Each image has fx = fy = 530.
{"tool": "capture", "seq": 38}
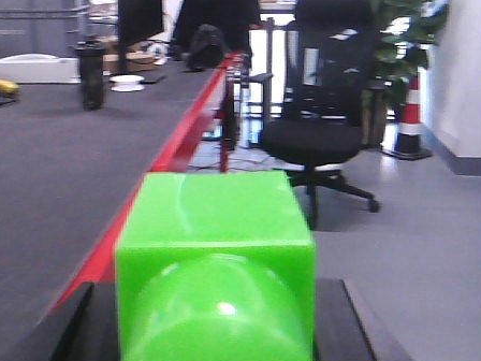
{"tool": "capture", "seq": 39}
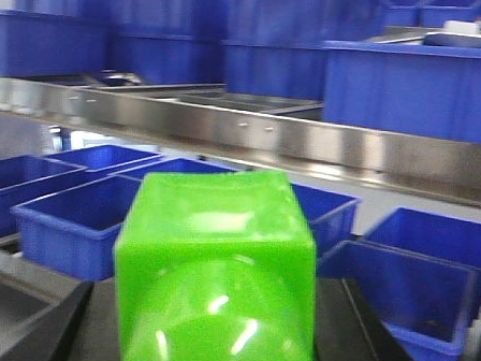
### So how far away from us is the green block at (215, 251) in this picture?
3.6 inches.

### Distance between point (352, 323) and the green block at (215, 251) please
1.3 inches.

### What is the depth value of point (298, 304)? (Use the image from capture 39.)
3.5 inches.

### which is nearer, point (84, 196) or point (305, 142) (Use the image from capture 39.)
Point (305, 142).

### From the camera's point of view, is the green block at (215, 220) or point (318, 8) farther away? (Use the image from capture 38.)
Point (318, 8).

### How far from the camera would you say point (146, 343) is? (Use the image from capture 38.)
3.1 inches.

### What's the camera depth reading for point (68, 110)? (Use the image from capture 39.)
49.1 inches.

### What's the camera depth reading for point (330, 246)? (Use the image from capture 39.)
67.7 inches.

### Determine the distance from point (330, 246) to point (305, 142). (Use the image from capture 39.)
31.3 inches.

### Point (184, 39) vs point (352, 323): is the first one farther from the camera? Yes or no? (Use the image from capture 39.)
Yes.

